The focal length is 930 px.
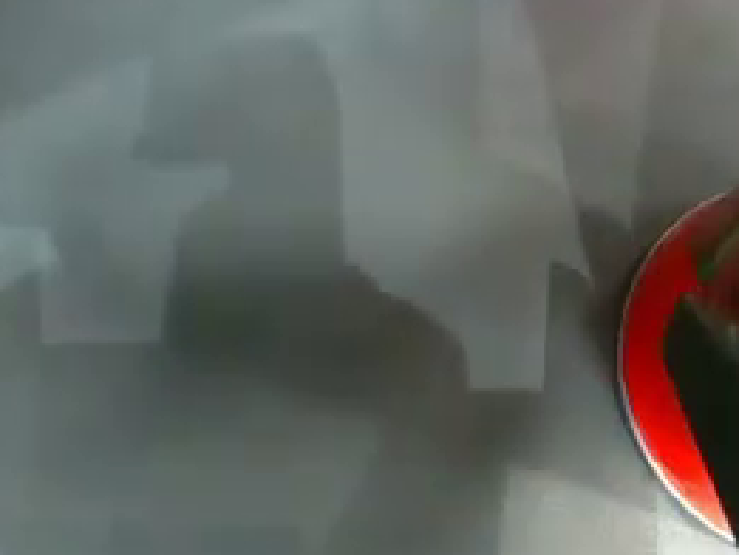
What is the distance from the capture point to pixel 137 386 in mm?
161

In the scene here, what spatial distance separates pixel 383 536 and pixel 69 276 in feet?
0.24

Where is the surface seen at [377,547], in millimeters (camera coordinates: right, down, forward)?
(1, 47, 158)

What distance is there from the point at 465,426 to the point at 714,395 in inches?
2.14

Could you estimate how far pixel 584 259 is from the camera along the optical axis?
17.8cm

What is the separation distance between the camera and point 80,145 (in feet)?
0.57

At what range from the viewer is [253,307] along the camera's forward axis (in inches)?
6.61

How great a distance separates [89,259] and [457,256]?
6.8 cm

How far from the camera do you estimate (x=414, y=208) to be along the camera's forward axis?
0.580 feet

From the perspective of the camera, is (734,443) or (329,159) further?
(329,159)

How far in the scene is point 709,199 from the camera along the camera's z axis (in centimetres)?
18.4

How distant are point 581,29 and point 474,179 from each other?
38 mm

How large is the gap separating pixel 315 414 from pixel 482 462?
3.0 centimetres

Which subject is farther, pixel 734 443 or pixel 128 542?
pixel 128 542

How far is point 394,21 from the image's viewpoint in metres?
0.19

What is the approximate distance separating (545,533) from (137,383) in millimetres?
76

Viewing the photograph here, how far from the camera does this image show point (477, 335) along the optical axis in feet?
0.56

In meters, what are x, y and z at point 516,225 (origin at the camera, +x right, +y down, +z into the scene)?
(0.027, -0.009, 0.178)

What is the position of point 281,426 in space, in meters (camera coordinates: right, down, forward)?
(-0.016, 0.027, 0.162)

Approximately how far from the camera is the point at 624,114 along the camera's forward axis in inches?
7.36
